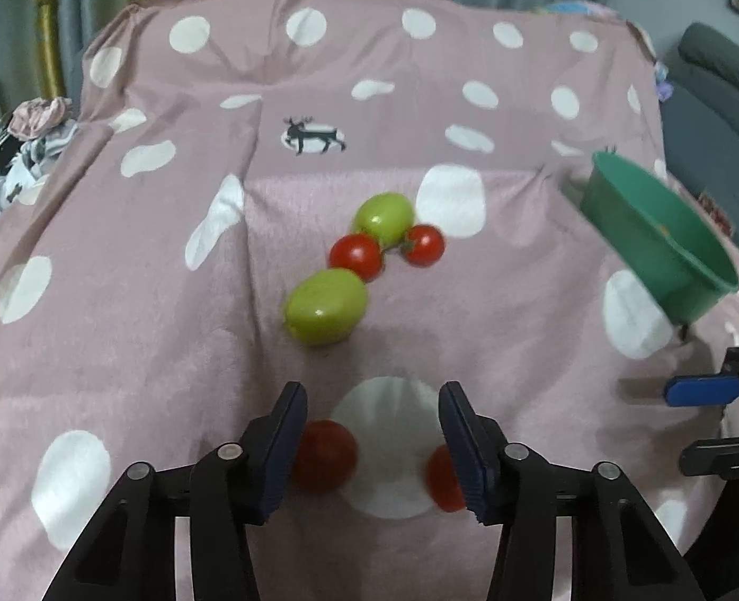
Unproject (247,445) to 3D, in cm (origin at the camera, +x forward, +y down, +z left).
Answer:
(7.9, 4.0, 3.4)

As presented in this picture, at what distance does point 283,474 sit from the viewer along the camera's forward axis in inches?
3.17

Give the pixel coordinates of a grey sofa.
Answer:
[736,102]

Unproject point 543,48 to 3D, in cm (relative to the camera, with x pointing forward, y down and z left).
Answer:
(45.7, -53.1, -36.2)

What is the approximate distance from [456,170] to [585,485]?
24.9 centimetres

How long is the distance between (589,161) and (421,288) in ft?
1.388

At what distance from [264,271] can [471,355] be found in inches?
5.05

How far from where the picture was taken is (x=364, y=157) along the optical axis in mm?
297

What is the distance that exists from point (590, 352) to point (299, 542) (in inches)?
7.90

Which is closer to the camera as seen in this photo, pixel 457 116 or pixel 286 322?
pixel 286 322

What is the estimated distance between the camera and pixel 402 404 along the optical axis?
15.6cm

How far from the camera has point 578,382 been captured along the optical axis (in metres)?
0.166

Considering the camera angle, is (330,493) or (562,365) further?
(562,365)

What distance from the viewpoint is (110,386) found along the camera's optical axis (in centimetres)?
13.5

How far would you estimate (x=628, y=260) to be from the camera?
20.4 centimetres

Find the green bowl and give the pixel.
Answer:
[663,245]

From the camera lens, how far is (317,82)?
0.436 metres

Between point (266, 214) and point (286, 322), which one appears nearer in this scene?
point (286, 322)

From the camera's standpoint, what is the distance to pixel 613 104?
1.474ft
